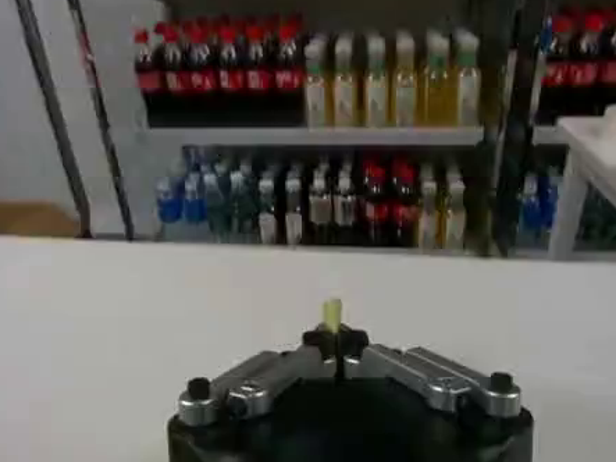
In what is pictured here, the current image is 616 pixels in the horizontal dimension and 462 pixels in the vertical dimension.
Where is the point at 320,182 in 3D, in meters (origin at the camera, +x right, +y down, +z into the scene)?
(0.034, -0.125, 1.214)

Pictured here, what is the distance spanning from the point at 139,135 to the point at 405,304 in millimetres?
1037

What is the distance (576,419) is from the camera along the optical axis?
280 millimetres

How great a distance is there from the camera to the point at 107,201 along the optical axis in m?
2.017

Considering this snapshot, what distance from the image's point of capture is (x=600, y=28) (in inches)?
39.09

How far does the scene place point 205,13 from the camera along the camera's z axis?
54.27 inches

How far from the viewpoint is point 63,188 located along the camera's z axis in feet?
6.637

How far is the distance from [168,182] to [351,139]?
536mm

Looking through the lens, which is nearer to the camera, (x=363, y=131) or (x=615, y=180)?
(x=615, y=180)

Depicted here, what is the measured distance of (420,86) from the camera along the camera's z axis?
42.60 inches

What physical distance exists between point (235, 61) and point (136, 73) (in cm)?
26.0

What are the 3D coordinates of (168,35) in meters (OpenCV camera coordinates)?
(-0.342, -0.481, 1.154)

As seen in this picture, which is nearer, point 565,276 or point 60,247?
point 565,276

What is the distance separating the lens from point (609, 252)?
1104 millimetres

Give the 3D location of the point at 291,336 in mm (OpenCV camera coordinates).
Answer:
(-13, 84, 368)

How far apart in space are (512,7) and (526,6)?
0.025 m

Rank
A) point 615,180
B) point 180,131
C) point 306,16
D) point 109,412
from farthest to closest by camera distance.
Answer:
point 306,16, point 180,131, point 615,180, point 109,412

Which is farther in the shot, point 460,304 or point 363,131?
point 363,131

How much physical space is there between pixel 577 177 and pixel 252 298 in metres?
0.794

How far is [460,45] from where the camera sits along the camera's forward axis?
103.6 cm

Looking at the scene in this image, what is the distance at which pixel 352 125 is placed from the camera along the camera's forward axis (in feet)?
3.719

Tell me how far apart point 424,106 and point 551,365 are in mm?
872

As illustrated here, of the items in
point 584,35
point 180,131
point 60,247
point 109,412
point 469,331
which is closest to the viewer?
point 109,412
